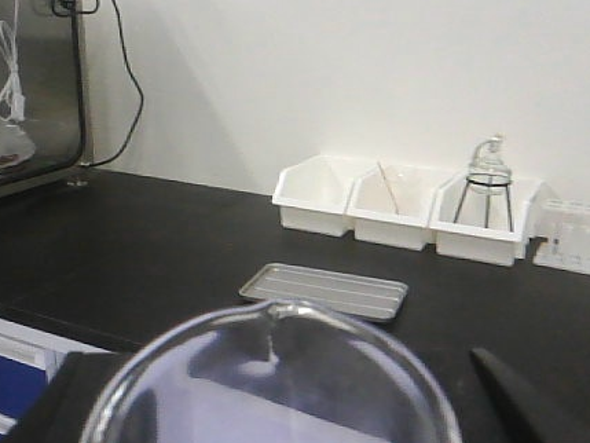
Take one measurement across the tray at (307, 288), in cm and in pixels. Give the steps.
Physical size ≈ 23.5 cm
Endpoints: (251, 280), (400, 303)
Apparent size = √((400 - 251)² + (303 - 280)²) = 151 px
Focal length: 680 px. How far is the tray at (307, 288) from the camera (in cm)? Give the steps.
Distance = focal length × physical size / apparent size = 680 × 23.5 / 151 = 105.8 cm
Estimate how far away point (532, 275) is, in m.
1.136
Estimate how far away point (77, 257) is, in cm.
116.9
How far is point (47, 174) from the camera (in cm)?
152.6
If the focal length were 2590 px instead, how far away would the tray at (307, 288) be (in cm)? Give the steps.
Distance = focal length × physical size / apparent size = 2590 × 23.5 / 151 = 403.1 cm
